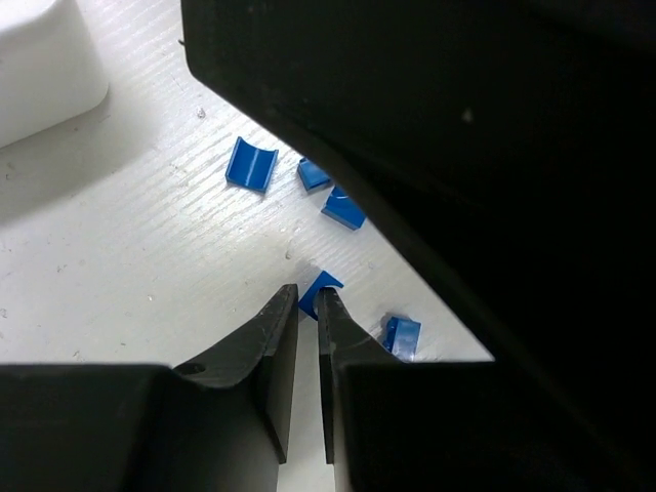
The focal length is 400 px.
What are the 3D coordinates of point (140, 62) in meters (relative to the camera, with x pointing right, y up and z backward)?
(-0.071, 0.071, -0.149)

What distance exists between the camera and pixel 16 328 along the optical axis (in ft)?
0.449

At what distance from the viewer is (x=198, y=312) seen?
14.8 centimetres

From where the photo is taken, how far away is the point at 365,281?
16.0cm

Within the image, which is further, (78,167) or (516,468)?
(78,167)

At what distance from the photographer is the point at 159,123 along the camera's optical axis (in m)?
0.149

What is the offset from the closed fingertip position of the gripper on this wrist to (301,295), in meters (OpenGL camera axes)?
(-0.005, -0.001, -0.006)

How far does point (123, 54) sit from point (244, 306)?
105 millimetres

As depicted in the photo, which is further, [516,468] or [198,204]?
[198,204]

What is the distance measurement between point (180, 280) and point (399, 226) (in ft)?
0.405

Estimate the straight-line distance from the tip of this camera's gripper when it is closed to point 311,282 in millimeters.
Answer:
8

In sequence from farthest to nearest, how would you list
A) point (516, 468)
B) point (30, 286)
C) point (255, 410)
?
point (30, 286), point (255, 410), point (516, 468)

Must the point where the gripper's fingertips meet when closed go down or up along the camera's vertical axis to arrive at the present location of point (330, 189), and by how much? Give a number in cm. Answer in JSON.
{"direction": "up", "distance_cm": 4.1}

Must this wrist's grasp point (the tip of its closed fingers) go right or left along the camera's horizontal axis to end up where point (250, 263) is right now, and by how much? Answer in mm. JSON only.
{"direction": "left", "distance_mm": 24}

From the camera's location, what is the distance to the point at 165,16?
152 millimetres

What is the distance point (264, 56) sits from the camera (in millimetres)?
47

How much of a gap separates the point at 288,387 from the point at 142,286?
7.3 centimetres

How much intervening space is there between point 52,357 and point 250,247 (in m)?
0.078

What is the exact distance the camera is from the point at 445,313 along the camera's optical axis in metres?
0.166

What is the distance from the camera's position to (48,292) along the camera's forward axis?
13.9cm

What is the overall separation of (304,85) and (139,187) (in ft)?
0.402

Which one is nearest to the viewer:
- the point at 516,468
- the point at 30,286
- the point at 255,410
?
the point at 516,468

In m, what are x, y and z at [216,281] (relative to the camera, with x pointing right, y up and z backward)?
(-0.042, -0.011, -0.150)

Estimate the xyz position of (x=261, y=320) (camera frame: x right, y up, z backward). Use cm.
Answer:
(-1.8, -1.8, -10.8)

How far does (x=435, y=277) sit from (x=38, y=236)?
0.151 metres

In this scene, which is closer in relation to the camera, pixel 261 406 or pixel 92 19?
pixel 261 406

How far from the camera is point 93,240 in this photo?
143 mm
